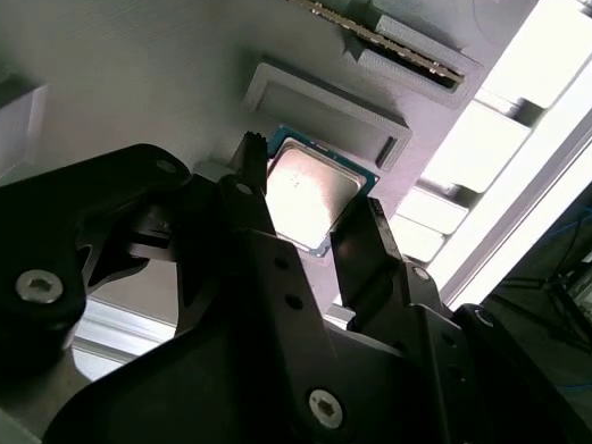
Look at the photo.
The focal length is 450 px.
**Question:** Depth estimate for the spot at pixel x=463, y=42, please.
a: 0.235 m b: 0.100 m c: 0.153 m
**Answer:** c

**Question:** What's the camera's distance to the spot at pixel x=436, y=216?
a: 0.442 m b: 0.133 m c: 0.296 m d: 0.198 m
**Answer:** d

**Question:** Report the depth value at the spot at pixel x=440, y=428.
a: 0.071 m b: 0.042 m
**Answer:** a

